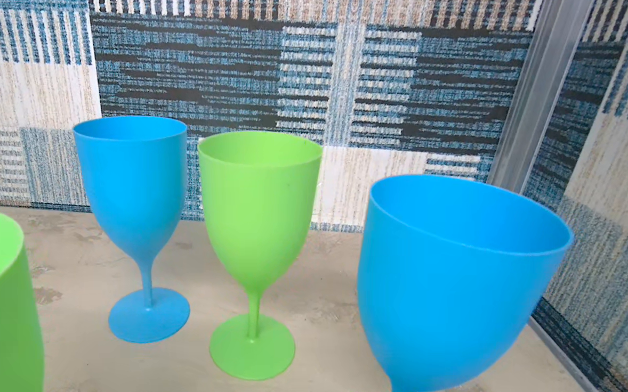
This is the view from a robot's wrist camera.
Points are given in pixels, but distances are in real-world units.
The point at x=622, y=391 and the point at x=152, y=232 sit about 17.3 inches from each other.
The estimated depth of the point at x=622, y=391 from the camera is 14.6 inches.
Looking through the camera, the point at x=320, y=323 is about 13.6 inches away.
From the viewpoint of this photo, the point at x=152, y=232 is 10.3 inches away.
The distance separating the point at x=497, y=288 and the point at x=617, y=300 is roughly 12.7 inches.
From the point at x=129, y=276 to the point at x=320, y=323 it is 8.3 inches.
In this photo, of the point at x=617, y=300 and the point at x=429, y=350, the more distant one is the point at x=617, y=300.
